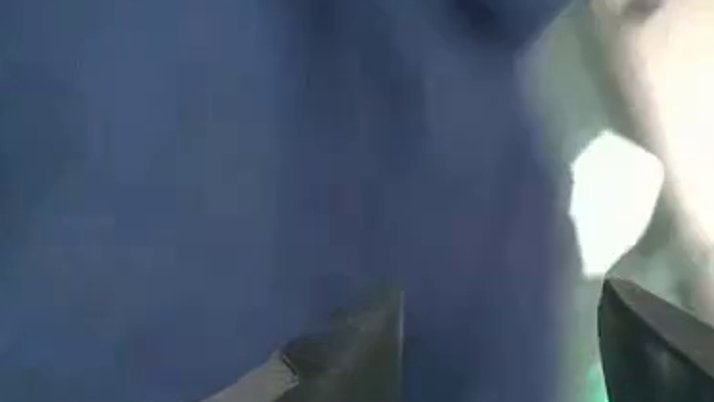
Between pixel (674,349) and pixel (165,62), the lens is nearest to pixel (674,349).
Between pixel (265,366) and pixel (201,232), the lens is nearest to pixel (265,366).
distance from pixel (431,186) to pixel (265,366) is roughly 7.6 cm
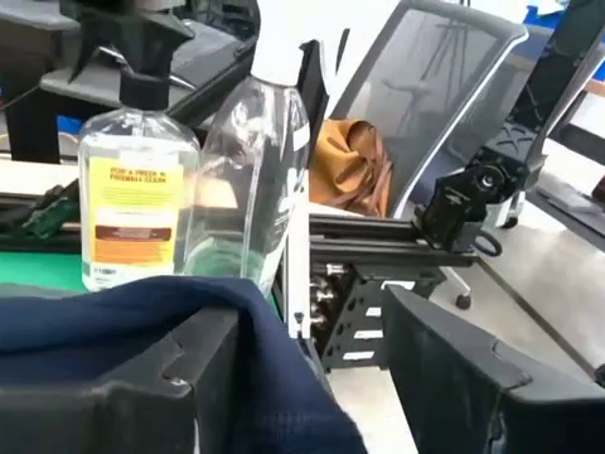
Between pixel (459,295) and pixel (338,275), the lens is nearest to pixel (338,275).
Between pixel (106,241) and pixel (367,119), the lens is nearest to pixel (106,241).
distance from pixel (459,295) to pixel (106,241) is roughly 185.3 cm
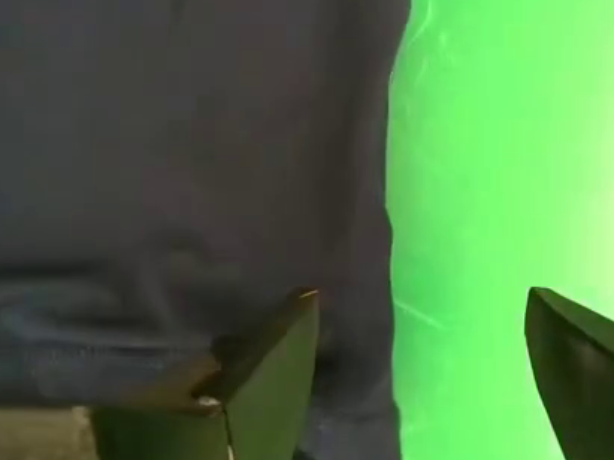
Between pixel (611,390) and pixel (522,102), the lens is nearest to pixel (611,390).
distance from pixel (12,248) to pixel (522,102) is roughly 16.1 cm
